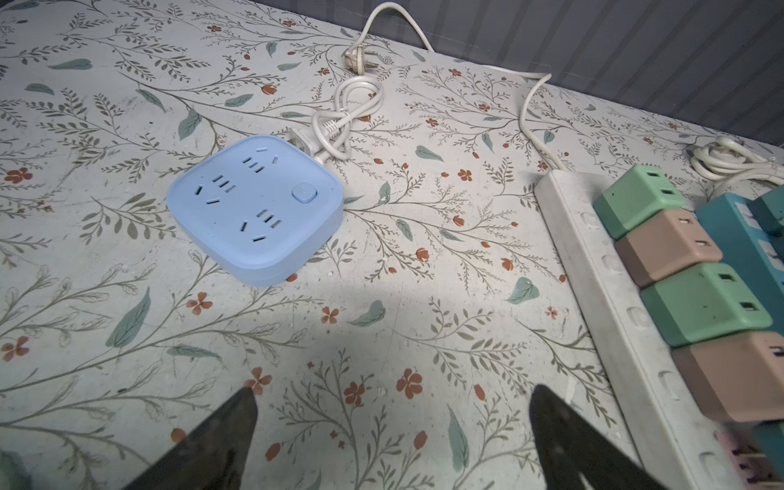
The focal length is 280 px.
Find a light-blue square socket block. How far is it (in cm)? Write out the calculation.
Pixel: (257, 203)
Opposite edges: (208, 254), (305, 154)
Size in the image = √((305 − 208)² + (254 − 154)²) = 139 px
Physical size ≈ 9.8 cm
Depth = focal length × physical size / size in the image = 280 × 9.8 / 139 = 19.7 cm
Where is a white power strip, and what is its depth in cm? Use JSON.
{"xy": [673, 434], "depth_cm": 16.7}
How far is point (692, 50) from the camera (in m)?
0.42
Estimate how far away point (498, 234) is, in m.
0.26
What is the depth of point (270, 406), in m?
0.16
